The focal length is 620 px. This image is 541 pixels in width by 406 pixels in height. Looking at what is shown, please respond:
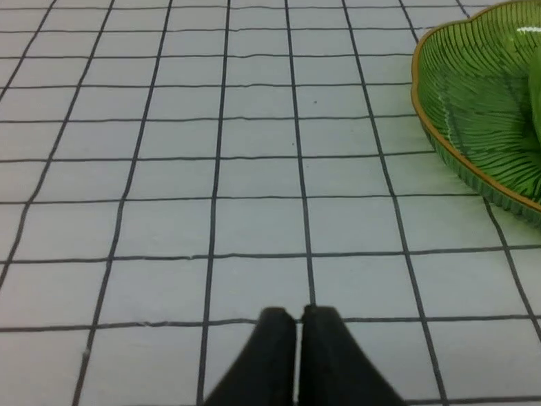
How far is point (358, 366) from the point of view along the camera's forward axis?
0.091 metres

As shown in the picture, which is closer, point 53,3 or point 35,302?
point 35,302

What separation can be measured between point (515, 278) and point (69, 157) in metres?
0.245

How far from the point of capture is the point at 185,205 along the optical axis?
1.067ft

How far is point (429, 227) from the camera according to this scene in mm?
314

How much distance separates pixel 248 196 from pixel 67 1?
27.8 cm

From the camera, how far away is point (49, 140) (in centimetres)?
36.7

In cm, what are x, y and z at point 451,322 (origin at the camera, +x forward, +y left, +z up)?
(27.0, -7.9, -5.2)

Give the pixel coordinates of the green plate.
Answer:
(450, 129)

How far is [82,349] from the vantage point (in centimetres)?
26.1

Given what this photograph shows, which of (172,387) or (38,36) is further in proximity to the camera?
(38,36)

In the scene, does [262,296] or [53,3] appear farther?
[53,3]

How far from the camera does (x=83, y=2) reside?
50.0 cm

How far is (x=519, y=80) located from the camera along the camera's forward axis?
0.409 metres

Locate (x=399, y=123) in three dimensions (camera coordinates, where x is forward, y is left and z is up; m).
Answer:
(0.380, -0.079, 0.049)

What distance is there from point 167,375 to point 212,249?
0.069m

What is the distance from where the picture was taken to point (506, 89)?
0.402 meters

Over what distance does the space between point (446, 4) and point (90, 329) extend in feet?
1.272
